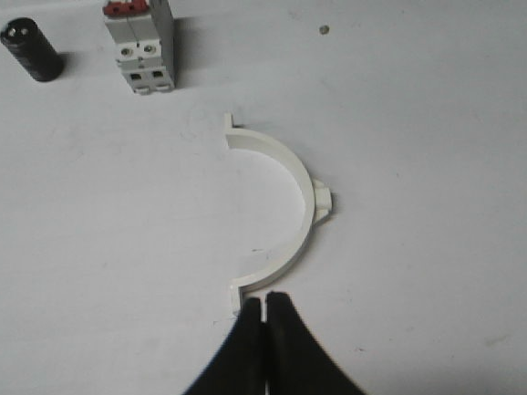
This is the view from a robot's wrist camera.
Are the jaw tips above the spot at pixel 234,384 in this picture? Yes
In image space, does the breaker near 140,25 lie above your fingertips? Yes
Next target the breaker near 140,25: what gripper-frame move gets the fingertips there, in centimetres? Left: 9.4 centimetres, up: 8.0 centimetres and forward: 25.9 centimetres
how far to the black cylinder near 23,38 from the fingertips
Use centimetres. About 34.4 centimetres
